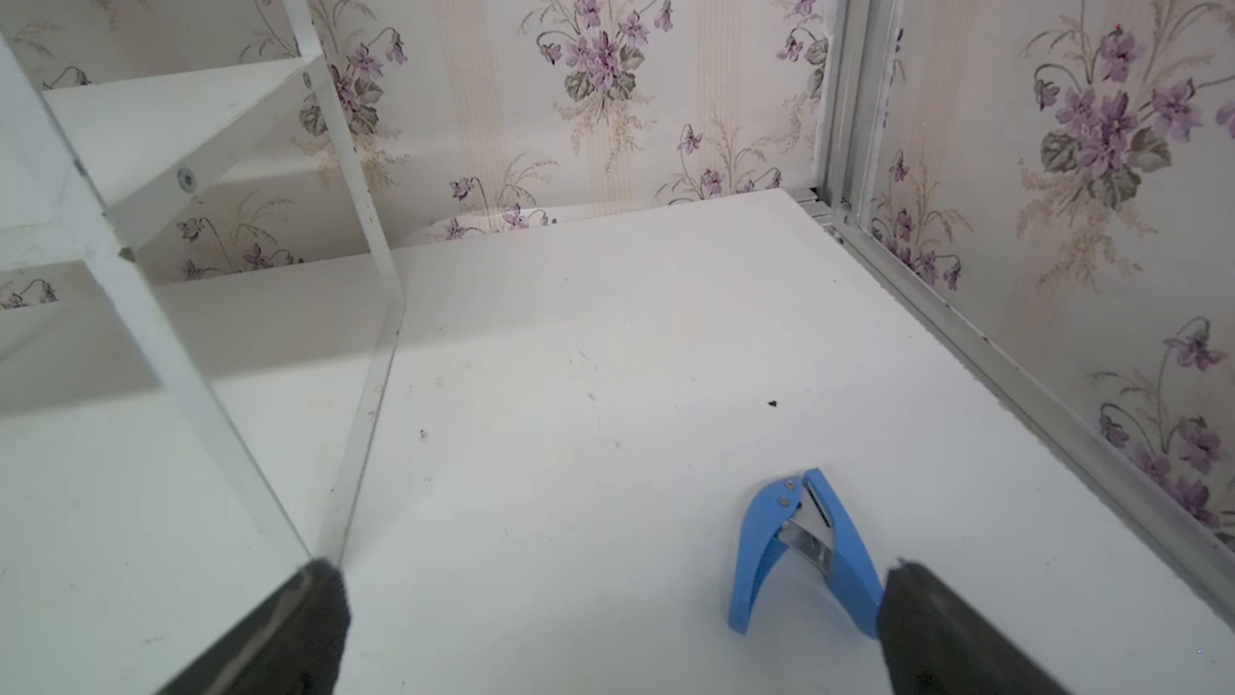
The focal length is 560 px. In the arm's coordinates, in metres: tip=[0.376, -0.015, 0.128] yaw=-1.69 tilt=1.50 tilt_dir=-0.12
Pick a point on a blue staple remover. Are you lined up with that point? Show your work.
Blue staple remover: pixel (762, 532)
Going straight down, the gripper lands: below the picture
Offset right in the picture ≈ 0.053 m
Offset up in the picture ≈ 0.083 m
Picture right, in the arm's axes = (cos(yaw), sin(yaw)) = (cos(-1.69), sin(-1.69)) = (-0.119, -0.993)
Picture up, in the arm's axes = (-sin(yaw), cos(yaw)) = (0.993, -0.119)
Move = offset right · picture right + offset up · picture up = 0.053 · (-0.119, -0.993) + 0.083 · (0.993, -0.119) = (0.076, -0.063) m
Goal = tip + move = (0.376, -0.015) + (0.076, -0.063) = (0.452, -0.078) m
Length of the move = √(0.076² + (-0.063)²) = 0.099 m
Lined up (within 0.02 m)? 0.099 ≥ 0.02, so no
